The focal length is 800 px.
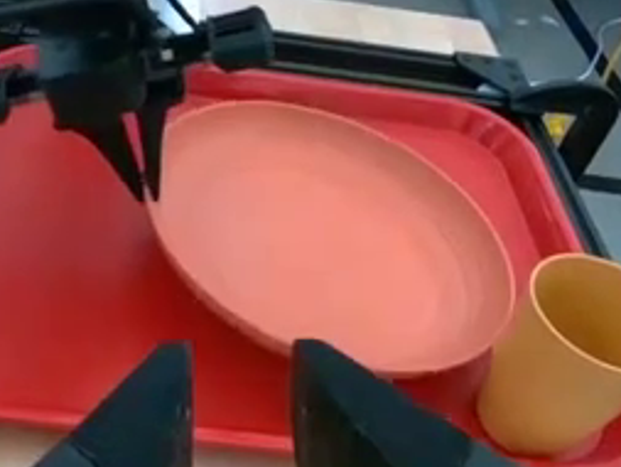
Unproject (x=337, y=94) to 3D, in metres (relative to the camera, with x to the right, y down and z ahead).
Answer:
(0.019, -0.113, 0.663)

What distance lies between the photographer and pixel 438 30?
2.636ft

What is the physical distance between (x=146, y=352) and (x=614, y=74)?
8.071 ft

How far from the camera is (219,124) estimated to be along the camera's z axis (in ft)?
1.864

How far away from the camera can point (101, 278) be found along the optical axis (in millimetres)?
483

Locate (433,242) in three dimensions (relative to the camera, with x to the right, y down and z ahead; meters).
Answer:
(0.080, 0.006, 0.569)

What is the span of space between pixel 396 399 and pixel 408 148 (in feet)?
1.706

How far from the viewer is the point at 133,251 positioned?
0.507 metres

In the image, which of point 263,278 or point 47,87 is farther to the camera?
point 263,278

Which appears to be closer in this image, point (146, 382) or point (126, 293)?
point (146, 382)

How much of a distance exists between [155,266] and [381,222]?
0.169 m

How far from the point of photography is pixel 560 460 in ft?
1.512

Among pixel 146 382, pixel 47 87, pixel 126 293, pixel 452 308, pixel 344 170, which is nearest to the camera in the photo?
pixel 146 382

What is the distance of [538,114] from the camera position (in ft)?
2.308

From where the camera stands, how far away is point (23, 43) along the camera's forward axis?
618 millimetres

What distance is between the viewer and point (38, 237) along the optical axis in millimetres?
494

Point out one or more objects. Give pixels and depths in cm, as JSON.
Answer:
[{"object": "cup", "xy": [580, 355], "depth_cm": 39.9}, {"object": "plate", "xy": [339, 232], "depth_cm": 56.4}]

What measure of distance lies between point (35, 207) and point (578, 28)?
2.675m
